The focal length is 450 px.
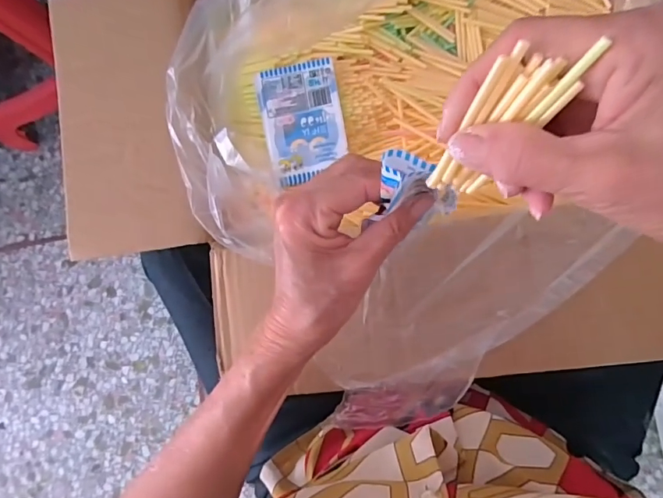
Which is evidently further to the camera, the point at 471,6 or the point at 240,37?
the point at 471,6

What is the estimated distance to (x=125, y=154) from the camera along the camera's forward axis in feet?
1.284

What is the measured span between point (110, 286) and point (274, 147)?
0.884 metres

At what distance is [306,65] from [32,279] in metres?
1.072

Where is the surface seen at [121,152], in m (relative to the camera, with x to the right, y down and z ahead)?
(-0.182, -0.083, 0.393)

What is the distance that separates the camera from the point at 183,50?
35.2 cm

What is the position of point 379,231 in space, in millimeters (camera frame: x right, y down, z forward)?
(27, -10, 254)

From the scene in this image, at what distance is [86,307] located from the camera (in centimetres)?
111.9

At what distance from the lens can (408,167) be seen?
8.76 inches

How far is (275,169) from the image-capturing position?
16.17 inches

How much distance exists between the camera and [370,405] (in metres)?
0.307

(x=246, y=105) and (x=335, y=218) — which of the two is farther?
(x=246, y=105)

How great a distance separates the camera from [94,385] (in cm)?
109.5

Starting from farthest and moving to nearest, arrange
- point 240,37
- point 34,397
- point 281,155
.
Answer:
1. point 34,397
2. point 281,155
3. point 240,37

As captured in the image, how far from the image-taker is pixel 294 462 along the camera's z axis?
1.423 ft

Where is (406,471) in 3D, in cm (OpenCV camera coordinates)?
(4.5, 13.2, 26.2)

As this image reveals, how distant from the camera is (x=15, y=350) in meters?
1.129

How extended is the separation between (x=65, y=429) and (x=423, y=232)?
1132mm

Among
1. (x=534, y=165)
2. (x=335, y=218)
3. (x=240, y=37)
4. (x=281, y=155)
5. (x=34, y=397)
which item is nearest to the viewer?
(x=534, y=165)

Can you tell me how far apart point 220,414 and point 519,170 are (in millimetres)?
220

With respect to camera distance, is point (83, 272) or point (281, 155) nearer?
point (281, 155)

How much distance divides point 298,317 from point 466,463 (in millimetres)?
158

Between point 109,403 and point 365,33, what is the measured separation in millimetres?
1054
